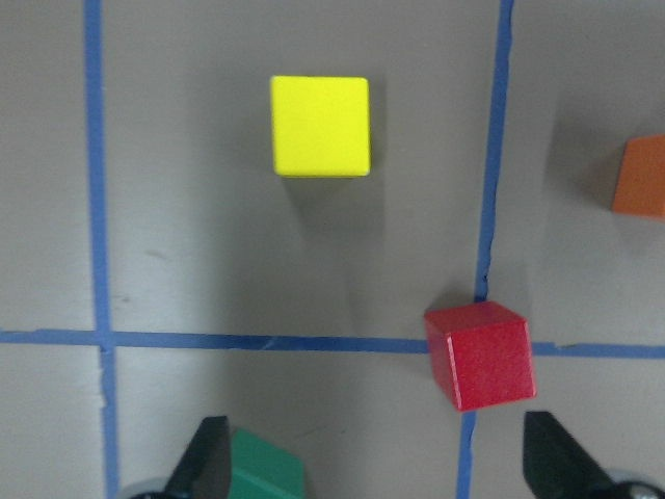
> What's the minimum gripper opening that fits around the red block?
6.3 cm
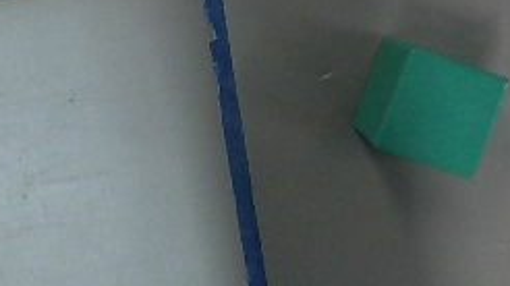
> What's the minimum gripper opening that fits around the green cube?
6.1 cm
